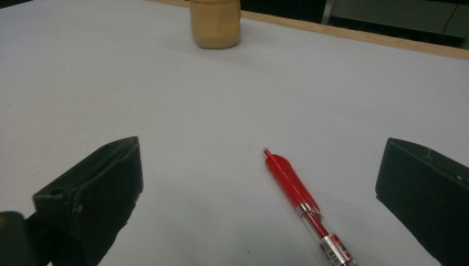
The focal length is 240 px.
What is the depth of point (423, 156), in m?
0.072
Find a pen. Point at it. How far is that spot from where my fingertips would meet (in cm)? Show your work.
Where the fingertips would meet: at (252, 151), depth ≈ 11.2 cm
Pen: at (301, 202), depth ≈ 15.7 cm
Forward = object depth - fingertip depth = 15.7 - 11.2 = 4.5 cm
Right of the fingertips ≈ 3.6 cm
Down from the fingertips ≈ 3.7 cm
Total distance = √(forward² + right² + down²) = √(4.5² + 3.6² + 3.7²) = 6.8 cm
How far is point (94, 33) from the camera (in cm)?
37.7
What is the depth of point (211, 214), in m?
0.160
